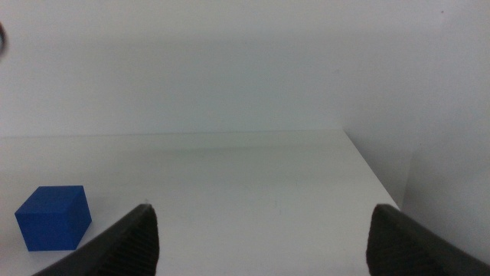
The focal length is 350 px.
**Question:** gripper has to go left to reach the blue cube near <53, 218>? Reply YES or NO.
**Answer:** YES

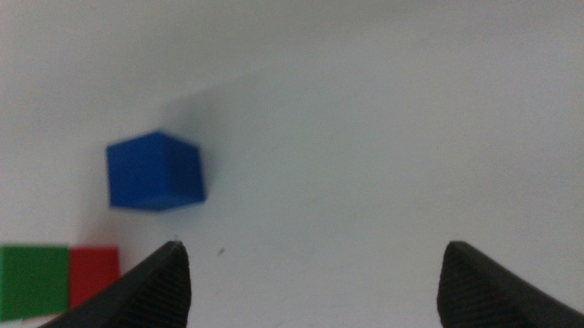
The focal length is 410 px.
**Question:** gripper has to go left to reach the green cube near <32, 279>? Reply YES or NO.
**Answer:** YES

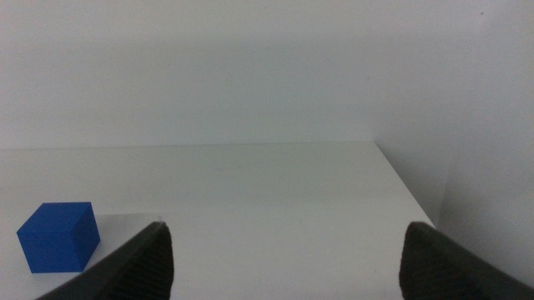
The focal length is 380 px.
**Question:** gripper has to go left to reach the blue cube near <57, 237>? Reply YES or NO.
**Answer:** YES

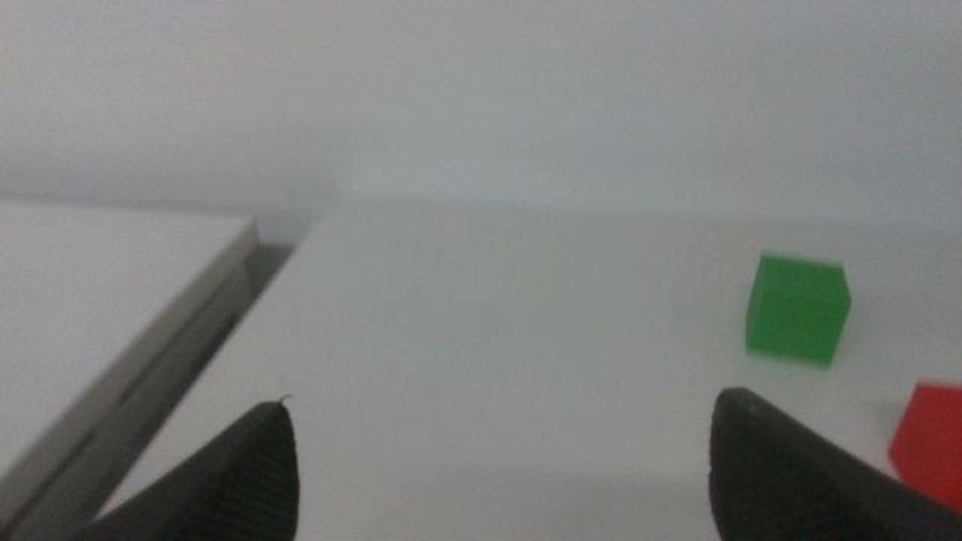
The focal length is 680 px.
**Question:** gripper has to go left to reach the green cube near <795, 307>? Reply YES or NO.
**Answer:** NO

